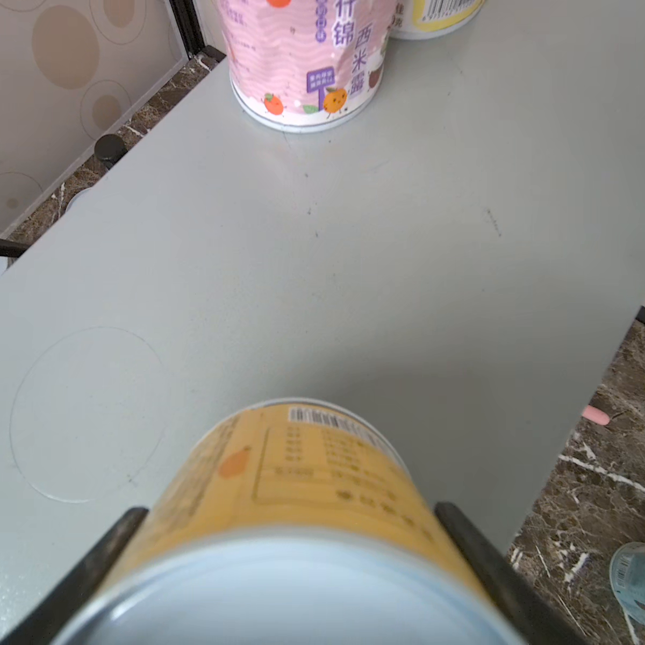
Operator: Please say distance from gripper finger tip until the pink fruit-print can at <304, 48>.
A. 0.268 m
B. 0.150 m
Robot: B.
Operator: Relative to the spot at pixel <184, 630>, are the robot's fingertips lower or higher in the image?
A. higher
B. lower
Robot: A.
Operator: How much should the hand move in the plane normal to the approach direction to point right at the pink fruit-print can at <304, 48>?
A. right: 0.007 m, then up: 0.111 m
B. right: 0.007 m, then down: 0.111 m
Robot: A.
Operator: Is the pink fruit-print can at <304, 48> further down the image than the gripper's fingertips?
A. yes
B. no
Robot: B.
